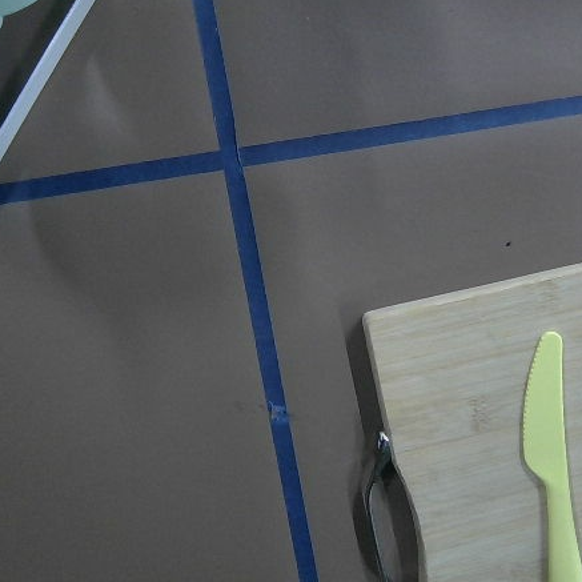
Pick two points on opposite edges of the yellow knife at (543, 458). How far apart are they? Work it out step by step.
Physical span ≈ 2.2 cm
Edge pixels: (525, 460), (566, 456)
Span in the image = sqrt((566 - 525)^2 + (460 - 456)^2) = 41 px
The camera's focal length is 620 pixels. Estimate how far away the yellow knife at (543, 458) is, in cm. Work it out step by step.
Distance from the camera = focal length * physical span / span in the image = 620 * 2.2 / 41 = 33.3 cm
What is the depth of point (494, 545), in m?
0.332
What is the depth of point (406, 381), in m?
0.320
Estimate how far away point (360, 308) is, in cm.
32.7
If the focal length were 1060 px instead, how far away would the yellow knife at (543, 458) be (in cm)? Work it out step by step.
Distance from the camera = focal length * physical span / span in the image = 1060 * 2.2 / 41 = 56.9 cm
